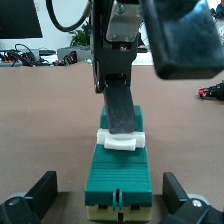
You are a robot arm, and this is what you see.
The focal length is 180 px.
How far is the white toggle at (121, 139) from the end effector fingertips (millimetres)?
~47 millimetres

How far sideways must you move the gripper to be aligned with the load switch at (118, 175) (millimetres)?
right: 8 millimetres

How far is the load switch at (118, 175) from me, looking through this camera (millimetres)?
~125 millimetres

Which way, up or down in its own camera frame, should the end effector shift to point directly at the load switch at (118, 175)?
up

